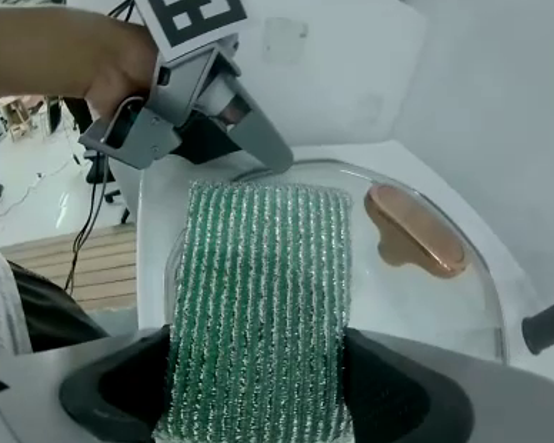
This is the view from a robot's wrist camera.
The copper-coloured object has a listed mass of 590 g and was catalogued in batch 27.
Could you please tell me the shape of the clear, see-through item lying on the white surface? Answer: It is round.
How long would a straight line from the spot located at (417,230) to the spot at pixel (266,113) be? Round it. Answer: About 26 centimetres
Depth of the spot located at (417,230) from the viewer? Round it. Answer: About 11 centimetres
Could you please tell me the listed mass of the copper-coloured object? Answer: The listed mass of the copper-coloured object is 590 g.
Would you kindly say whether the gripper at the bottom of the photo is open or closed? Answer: Closed on an object
If I'm looking through this camera, how far away is the spot at pixel (266,113)? Round it. Answer: About 29 centimetres
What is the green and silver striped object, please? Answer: A scouring pad
